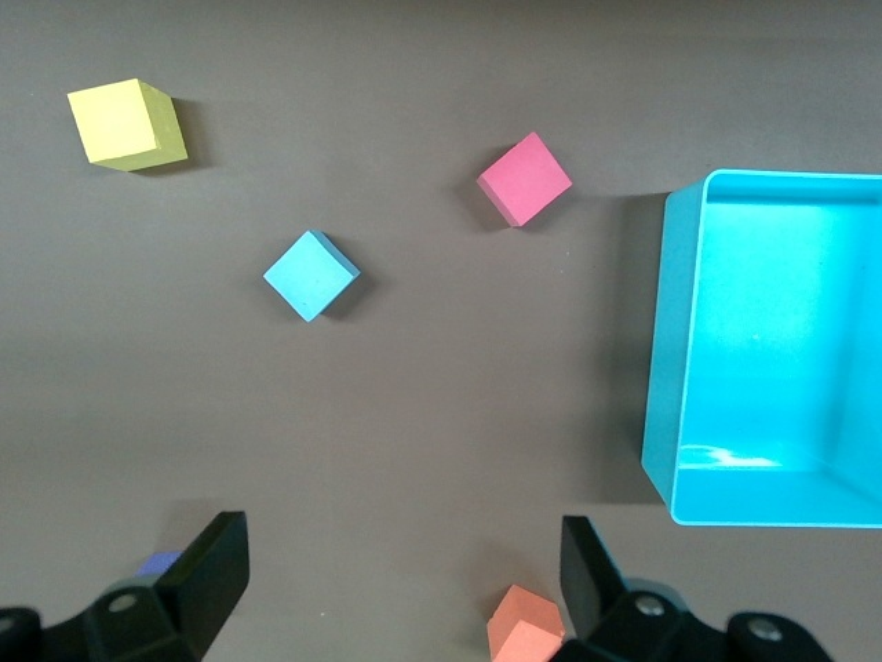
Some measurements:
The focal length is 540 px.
Query: sideways offset the blue block at (313, 272) vs gripper
Result: From here, 4.2 in left.
Query: In the picture from the camera on the wrist, what's the up/down difference between the pink-red cube at (525, 179) and the gripper's direction line?
Result: Moving 6.3 in up aligns it.
Query: How much do the fingers need to go left or right to get in line with the pink-red cube at (525, 179)?
Result: 3.4 in right, approximately.
Query: Question for the scene: gripper goes 20 in ahead in its facing direction — is the pink-red cube at (525, 179) still beyond it?
Result: No.
Query: What's the along-axis gap between the gripper tips and the blue block at (313, 272)?
Result: 13.4 in in the pointing direction.
